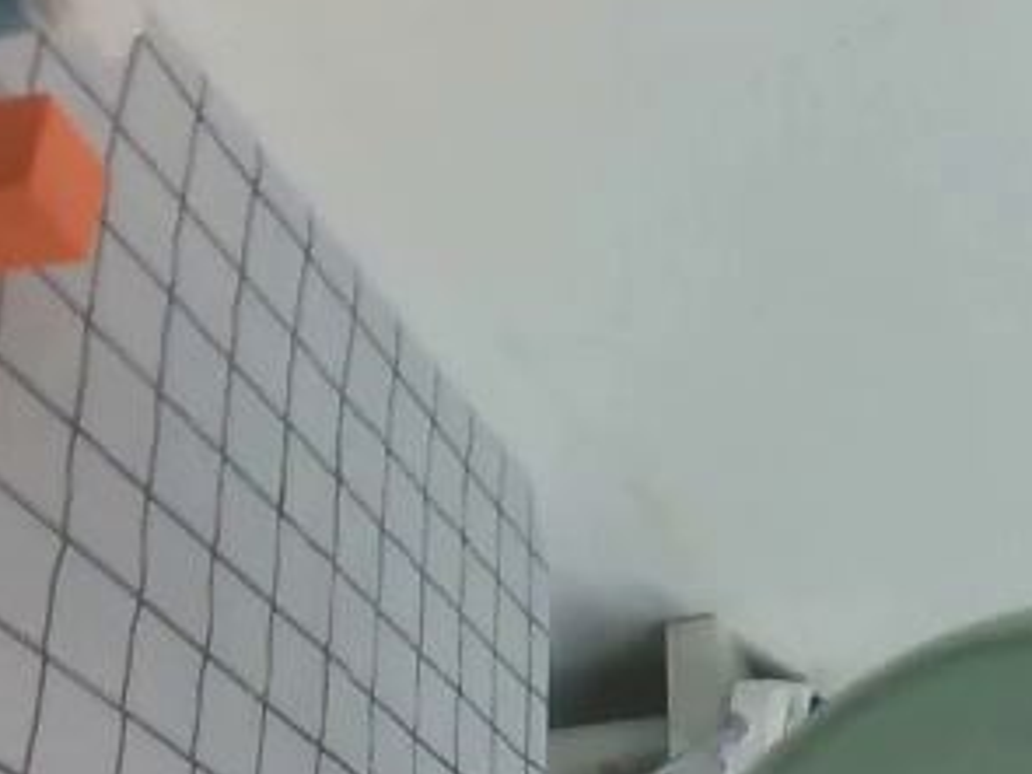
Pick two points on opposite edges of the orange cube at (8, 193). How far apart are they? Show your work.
Real span ≈ 3.3 cm
Endpoints: (8, 96), (8, 271)
Span in pixels = 271 - 96 = 175 px
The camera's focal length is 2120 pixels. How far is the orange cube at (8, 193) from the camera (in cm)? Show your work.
Distance from the camera = focal length × real span / span in pixels = 2120 × 3.3 / 175 = 40.0 cm
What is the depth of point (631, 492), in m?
0.72
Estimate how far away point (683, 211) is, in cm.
61.6
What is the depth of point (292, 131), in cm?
58.1
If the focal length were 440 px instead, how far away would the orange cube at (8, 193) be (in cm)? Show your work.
Distance from the camera = focal length × real span / span in pixels = 440 × 3.3 / 175 = 8.3 cm
